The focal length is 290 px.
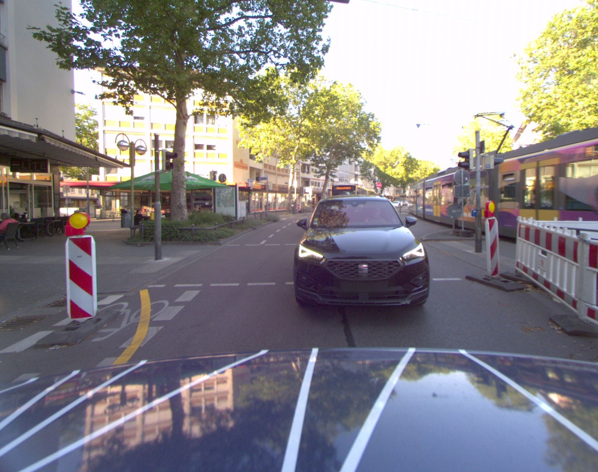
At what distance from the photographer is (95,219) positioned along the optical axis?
31.0 meters

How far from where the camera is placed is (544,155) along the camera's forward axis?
7.77 m

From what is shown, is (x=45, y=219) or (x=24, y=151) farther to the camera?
(x=45, y=219)

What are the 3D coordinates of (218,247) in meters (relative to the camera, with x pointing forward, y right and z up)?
(10.32, -2.80, -0.37)

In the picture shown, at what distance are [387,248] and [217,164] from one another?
30.8m

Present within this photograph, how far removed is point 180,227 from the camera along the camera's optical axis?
10.9m

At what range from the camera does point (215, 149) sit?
35945 mm

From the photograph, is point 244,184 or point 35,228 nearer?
point 35,228

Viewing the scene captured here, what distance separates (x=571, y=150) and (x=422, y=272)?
23.2 ft

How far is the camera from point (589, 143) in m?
6.42

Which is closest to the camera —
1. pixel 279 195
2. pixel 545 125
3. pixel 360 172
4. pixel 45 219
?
pixel 45 219

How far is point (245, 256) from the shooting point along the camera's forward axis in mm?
9019

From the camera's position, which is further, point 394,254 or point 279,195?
point 279,195

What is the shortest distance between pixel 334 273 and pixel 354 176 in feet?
254

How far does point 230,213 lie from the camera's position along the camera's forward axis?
16.7 m

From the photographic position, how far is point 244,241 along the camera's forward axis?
1195 centimetres

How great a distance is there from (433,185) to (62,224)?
20239 mm

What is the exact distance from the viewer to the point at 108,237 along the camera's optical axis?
1383 cm

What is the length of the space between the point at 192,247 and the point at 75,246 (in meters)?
4.72

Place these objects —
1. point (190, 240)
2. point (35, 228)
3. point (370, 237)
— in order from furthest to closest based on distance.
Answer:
point (35, 228) → point (190, 240) → point (370, 237)

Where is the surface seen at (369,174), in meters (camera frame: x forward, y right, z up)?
(74.46, 19.16, 16.60)

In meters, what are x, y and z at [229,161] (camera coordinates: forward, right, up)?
(31.95, -7.78, 8.46)

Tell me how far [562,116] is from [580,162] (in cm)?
3078
